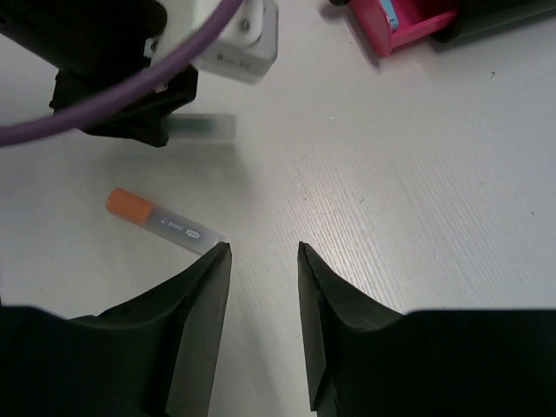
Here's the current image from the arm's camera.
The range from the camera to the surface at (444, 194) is 32 cm.
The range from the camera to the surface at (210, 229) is 31 cm.
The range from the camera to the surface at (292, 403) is 28 cm.
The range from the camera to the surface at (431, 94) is 35 cm.
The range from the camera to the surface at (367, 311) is 8 cm.
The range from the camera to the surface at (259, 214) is 32 cm.
